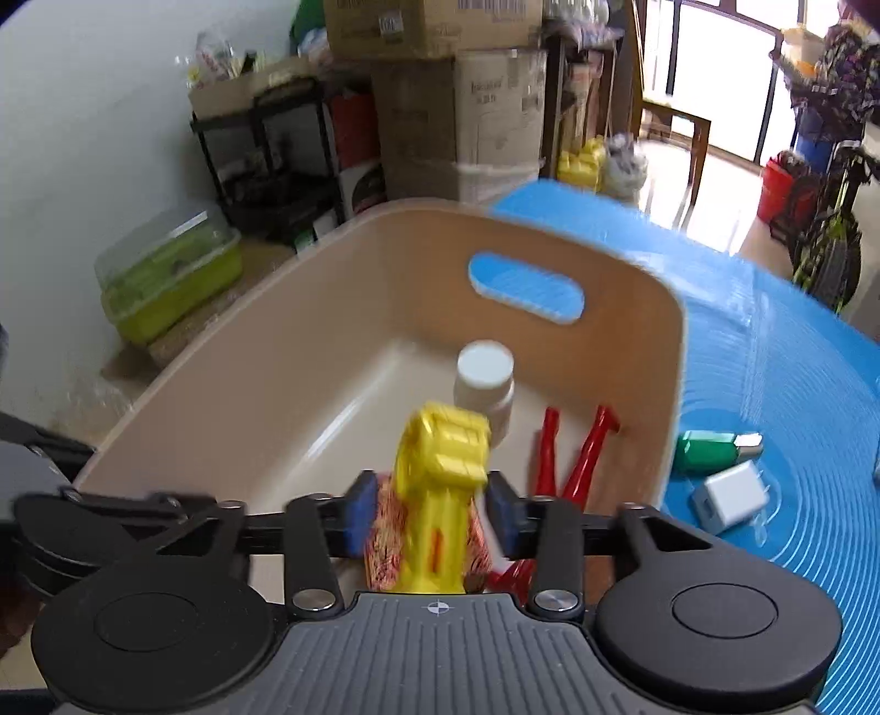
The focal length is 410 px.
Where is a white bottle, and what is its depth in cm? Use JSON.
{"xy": [484, 380], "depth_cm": 22.5}
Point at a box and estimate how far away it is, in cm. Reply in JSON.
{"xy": [462, 122], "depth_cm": 71.0}
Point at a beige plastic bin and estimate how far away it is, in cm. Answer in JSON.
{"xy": [301, 390], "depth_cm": 24.8}
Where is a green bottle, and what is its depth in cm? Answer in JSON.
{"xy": [701, 452], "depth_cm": 23.0}
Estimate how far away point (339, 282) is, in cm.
24.0
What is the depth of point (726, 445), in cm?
22.9
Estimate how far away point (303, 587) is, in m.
0.060
